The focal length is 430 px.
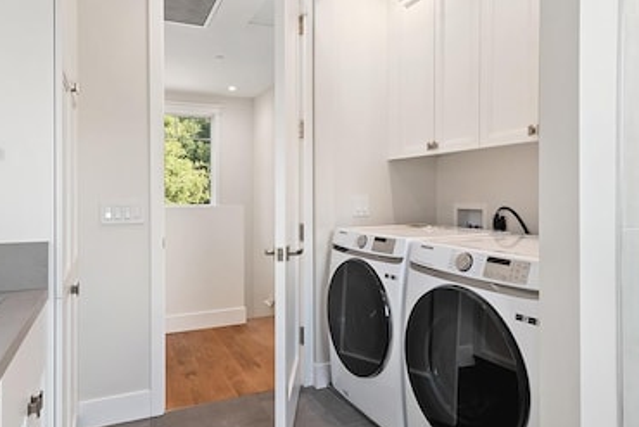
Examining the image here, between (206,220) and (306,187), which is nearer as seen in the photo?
(306,187)

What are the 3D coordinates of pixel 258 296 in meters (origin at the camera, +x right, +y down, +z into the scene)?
(-0.67, 0.86, 4.70)

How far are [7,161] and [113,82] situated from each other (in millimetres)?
914

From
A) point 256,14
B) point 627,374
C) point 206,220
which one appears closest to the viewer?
point 627,374

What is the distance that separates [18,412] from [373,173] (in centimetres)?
209

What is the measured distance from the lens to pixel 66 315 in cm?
154

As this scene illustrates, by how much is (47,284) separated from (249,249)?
372cm

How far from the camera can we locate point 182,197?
17.5 ft

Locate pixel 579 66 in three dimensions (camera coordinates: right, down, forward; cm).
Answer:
(62, -36, 106)

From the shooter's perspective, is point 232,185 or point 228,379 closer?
point 228,379

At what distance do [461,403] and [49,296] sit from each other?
4.82 feet

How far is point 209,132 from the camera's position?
5527 mm

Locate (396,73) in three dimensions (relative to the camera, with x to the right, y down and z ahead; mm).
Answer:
(455, -854, 2579)

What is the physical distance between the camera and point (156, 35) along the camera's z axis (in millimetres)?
2107

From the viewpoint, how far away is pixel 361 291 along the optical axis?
2.22m

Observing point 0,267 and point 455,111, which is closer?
point 0,267

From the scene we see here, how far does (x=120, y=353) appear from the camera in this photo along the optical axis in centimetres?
218

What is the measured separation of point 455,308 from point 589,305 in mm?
599

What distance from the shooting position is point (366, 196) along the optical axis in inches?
105

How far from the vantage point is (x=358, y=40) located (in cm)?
259

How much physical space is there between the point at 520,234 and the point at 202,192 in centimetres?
415

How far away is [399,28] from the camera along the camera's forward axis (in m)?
2.52

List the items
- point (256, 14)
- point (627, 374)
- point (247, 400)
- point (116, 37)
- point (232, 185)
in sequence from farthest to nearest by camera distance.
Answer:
point (232, 185)
point (256, 14)
point (247, 400)
point (116, 37)
point (627, 374)
